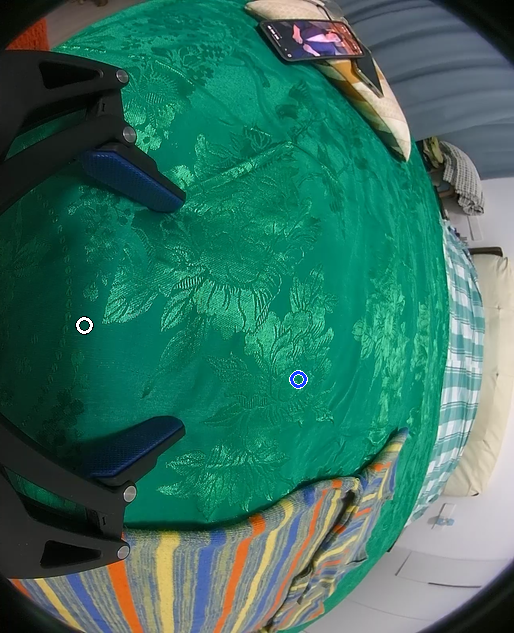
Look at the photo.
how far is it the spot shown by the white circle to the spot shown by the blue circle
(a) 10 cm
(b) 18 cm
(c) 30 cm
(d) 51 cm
a
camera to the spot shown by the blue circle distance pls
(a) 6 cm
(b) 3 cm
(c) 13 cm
c
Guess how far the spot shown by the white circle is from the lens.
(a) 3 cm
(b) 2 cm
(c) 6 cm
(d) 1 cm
c
